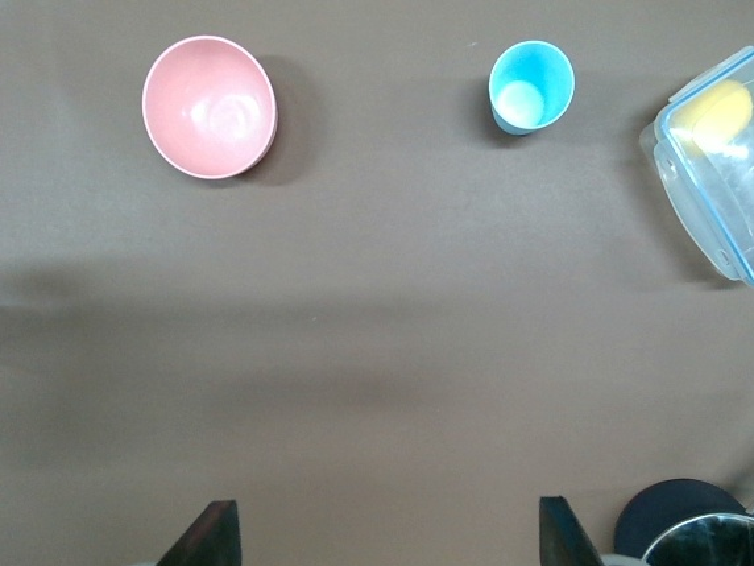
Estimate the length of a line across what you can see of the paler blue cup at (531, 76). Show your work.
True span: about 8.8 cm
Edge pixels: (531, 41), (531, 131)
Apparent span = 131 - 41 = 90 px
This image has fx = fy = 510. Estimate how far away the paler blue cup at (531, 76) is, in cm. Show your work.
Depth = focal length * true span / apparent span = 510 * 8.8 / 90 = 49.9 cm
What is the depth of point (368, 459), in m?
0.60
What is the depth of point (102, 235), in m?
0.58
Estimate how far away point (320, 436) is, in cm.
60.2
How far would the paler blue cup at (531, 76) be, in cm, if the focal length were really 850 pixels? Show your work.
Depth = focal length * true span / apparent span = 850 * 8.8 / 90 = 83.1 cm
